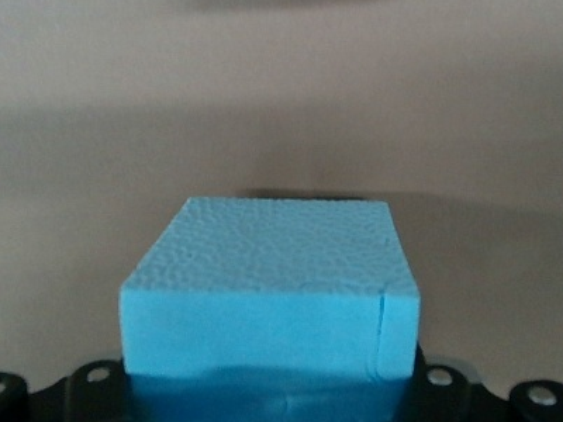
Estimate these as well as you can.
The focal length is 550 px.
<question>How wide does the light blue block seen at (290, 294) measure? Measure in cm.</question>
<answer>5.9 cm</answer>
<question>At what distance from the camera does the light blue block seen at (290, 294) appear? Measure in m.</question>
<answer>0.107 m</answer>
